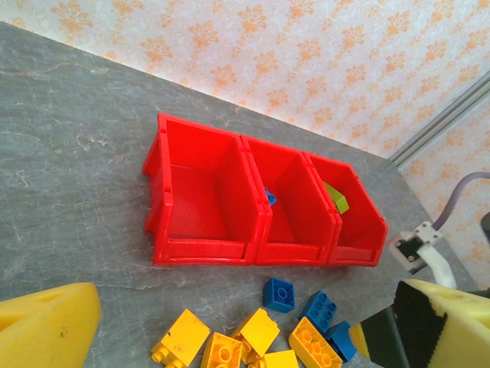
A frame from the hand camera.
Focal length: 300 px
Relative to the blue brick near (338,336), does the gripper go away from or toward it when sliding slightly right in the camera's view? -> Toward
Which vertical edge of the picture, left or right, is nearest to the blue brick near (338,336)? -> Right
